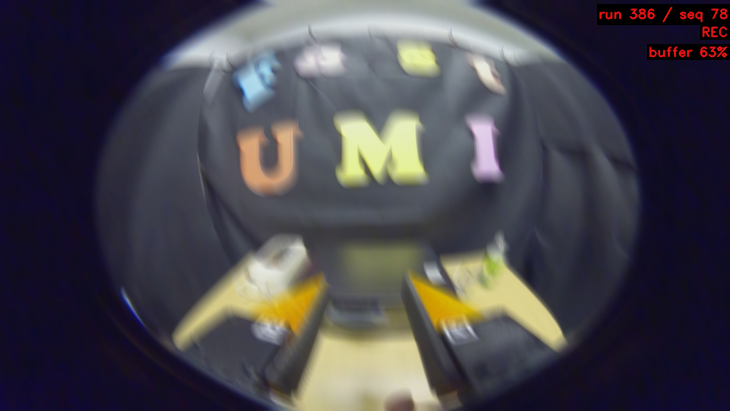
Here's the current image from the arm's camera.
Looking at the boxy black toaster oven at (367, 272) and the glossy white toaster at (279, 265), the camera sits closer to the boxy black toaster oven.
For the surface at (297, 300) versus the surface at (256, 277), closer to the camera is the surface at (297, 300).
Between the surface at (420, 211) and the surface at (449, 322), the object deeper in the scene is the surface at (420, 211).
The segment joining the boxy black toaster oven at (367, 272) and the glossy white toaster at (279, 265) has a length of 236 mm.
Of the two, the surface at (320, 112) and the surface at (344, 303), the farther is the surface at (320, 112).
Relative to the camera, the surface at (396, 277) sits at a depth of 332 mm.
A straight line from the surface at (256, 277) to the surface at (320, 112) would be 763 mm long.
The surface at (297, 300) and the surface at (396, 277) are 262 mm apart.
